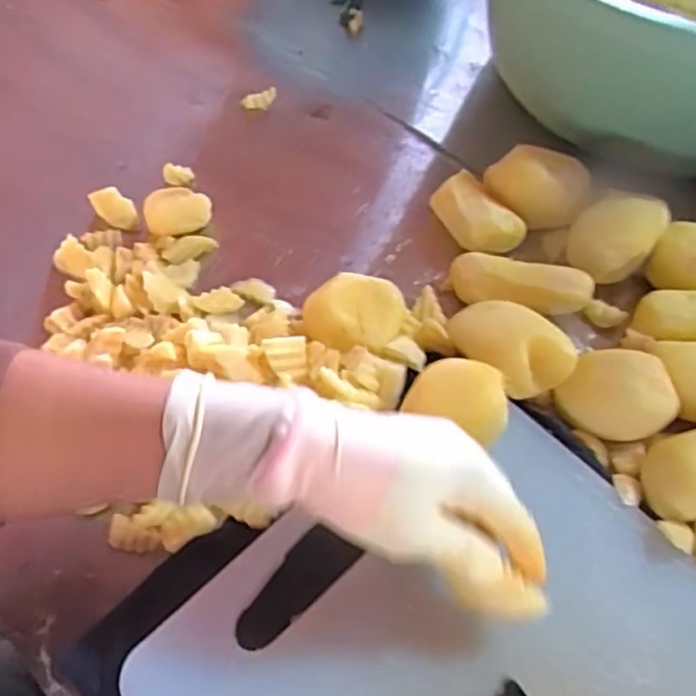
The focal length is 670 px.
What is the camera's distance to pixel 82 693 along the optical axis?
0.352 metres

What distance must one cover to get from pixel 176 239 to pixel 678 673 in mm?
420

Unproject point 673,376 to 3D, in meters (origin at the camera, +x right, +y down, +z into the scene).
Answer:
(0.193, 0.017, 0.394)

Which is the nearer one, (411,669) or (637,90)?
(411,669)

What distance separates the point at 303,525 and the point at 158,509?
0.285 feet

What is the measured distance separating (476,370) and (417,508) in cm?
12.3

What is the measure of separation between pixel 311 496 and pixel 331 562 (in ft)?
0.349

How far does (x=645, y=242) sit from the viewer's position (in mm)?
443

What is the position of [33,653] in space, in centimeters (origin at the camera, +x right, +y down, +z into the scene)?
(-17.2, 16.7, 36.4)

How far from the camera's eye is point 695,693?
33.7 cm

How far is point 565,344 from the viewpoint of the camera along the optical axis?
1.313 ft

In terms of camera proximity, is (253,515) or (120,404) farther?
(253,515)

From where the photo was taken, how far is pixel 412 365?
425mm

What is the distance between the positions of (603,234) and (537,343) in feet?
0.341

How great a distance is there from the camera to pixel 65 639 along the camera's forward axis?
1.207 ft

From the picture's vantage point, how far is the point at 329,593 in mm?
362

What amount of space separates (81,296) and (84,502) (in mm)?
221

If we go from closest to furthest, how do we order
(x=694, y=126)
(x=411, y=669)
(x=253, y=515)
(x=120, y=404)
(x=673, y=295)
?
(x=120, y=404), (x=411, y=669), (x=253, y=515), (x=673, y=295), (x=694, y=126)

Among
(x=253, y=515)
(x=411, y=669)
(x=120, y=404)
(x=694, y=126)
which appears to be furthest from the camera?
(x=694, y=126)

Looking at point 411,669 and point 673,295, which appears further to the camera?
point 673,295

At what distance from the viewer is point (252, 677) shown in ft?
1.133

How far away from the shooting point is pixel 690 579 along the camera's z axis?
0.363 meters

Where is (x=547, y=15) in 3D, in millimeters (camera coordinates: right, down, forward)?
(140, -233, 466)
